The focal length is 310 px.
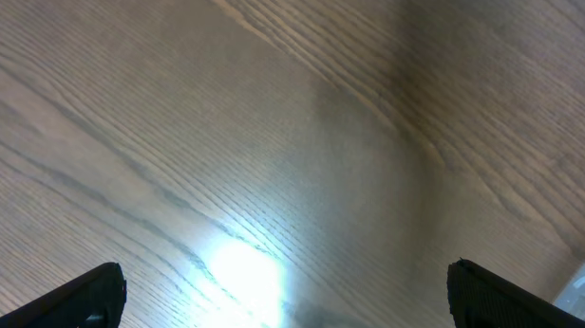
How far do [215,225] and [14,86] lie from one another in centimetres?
26.7

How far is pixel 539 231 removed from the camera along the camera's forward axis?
319 mm

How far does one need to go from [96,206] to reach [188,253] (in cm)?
11.4

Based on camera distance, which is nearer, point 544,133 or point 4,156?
point 544,133

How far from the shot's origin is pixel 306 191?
0.329 meters

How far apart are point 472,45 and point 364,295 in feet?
0.947

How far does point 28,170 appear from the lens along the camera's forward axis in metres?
0.341

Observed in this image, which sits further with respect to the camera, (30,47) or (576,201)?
(30,47)

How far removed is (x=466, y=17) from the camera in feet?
1.048

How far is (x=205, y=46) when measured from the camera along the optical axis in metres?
0.331

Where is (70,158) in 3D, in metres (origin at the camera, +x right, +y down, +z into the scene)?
(-0.243, -0.006, 0.339)

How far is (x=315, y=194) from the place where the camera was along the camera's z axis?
12.93 inches

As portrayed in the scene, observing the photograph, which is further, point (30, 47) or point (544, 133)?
point (30, 47)

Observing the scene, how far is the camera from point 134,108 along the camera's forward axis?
13.20 inches

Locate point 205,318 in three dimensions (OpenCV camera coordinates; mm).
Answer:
(-95, 170, 336)

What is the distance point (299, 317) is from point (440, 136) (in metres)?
0.246

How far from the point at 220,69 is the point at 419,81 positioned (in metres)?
0.210

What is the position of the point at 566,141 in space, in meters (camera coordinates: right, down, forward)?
(0.289, -0.023, 0.316)

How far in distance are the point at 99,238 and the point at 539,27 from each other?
52.3 centimetres

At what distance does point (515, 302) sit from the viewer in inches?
2.60

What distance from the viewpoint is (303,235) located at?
0.330m
